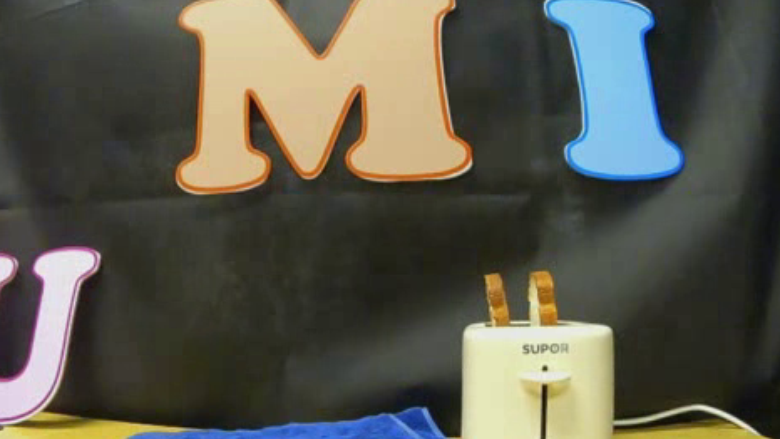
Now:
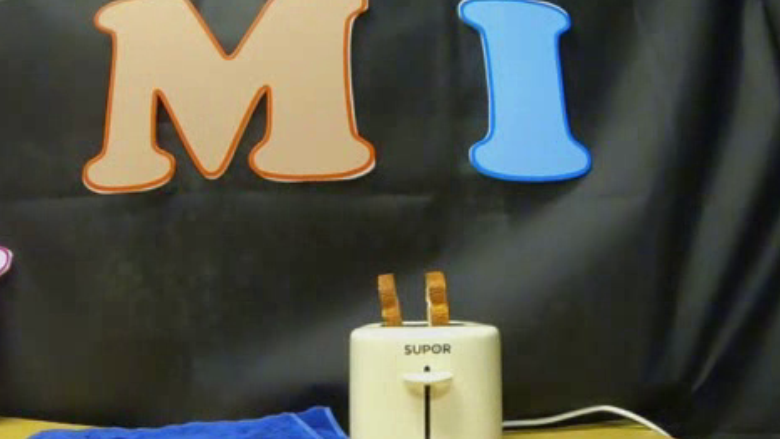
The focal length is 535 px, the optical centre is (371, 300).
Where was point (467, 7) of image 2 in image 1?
[552, 5]
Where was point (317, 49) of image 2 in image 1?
[408, 48]
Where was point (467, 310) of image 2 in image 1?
[571, 310]
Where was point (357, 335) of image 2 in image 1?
[469, 335]
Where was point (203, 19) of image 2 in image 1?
[290, 19]
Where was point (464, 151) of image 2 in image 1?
[559, 150]
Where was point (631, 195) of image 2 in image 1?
[724, 193]
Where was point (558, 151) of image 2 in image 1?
[651, 149]
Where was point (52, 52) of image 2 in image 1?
[135, 54]
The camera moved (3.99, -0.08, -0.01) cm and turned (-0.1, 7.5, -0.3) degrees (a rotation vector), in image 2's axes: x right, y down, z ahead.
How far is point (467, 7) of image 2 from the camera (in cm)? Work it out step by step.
In image 1: (552, 5)
Lens distortion: too large to triangulate
Depth ≈ 66.0 cm
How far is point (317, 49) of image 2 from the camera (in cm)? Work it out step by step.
In image 1: (408, 48)
Lens distortion: too large to triangulate
Depth ≈ 64.4 cm
